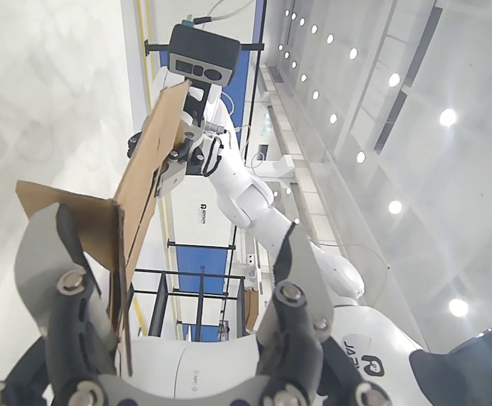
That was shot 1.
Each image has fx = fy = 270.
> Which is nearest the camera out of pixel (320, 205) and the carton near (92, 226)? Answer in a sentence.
Comparing pixel (320, 205) with the carton near (92, 226), the nearer to the camera is the carton near (92, 226).
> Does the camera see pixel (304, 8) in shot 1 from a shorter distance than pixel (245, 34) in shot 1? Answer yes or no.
no
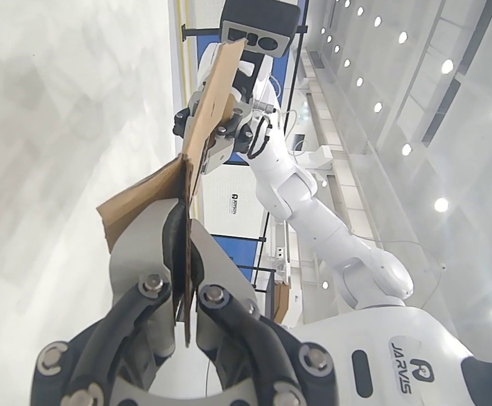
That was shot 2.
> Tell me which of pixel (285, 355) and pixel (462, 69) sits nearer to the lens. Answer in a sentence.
Weighing pixel (285, 355) against pixel (462, 69) for camera distance, the nearer is pixel (285, 355).
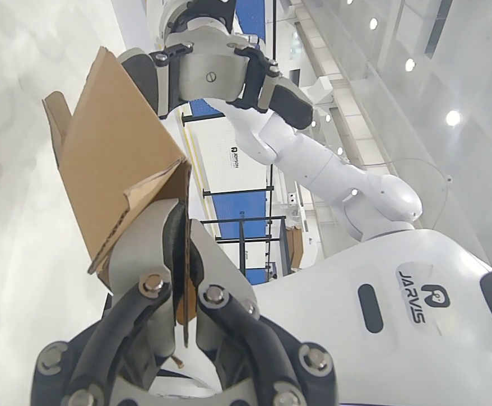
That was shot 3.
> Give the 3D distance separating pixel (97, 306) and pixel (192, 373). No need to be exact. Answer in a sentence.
The segment joining pixel (97, 306) and pixel (192, 373) has a length of 0.2 m.
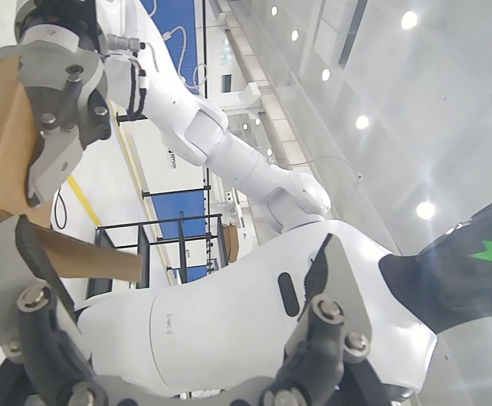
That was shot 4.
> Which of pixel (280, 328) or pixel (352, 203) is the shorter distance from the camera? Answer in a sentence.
For pixel (280, 328) versus pixel (352, 203), closer to the camera is pixel (280, 328).
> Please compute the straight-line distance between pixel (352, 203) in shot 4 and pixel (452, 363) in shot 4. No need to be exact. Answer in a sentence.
Measured point to point, pixel (352, 203) in shot 4 and pixel (452, 363) in shot 4 are 2.7 m apart.
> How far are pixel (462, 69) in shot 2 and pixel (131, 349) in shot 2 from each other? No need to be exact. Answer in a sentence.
The straight-line distance between pixel (462, 69) in shot 2 and pixel (131, 349) in shot 2 is 5.7 m.
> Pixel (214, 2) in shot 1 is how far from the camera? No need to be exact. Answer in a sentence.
The depth at pixel (214, 2) in shot 1 is 2.5 m.
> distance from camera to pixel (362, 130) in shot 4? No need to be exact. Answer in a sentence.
The camera sees pixel (362, 130) in shot 4 at a depth of 4.9 m.
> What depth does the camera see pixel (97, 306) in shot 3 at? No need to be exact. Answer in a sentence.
Measured from the camera, pixel (97, 306) in shot 3 is 0.4 m away.
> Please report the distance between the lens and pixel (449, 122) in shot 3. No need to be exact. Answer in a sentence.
The distance from the camera to pixel (449, 122) in shot 3 is 4.4 m.
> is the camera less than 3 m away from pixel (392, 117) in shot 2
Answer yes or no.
no
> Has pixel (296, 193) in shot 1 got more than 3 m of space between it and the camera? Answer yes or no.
yes
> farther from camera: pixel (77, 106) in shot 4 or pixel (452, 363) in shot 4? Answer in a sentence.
Given pixel (77, 106) in shot 4 and pixel (452, 363) in shot 4, the farther one from the lens is pixel (452, 363) in shot 4.
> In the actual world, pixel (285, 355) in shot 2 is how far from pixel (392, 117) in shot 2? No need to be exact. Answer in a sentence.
The straight-line distance between pixel (285, 355) in shot 2 and pixel (392, 117) in shot 2 is 6.4 m.
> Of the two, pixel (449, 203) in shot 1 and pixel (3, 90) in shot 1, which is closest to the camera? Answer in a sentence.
Checking pixel (449, 203) in shot 1 against pixel (3, 90) in shot 1, the one with less depth is pixel (3, 90) in shot 1.
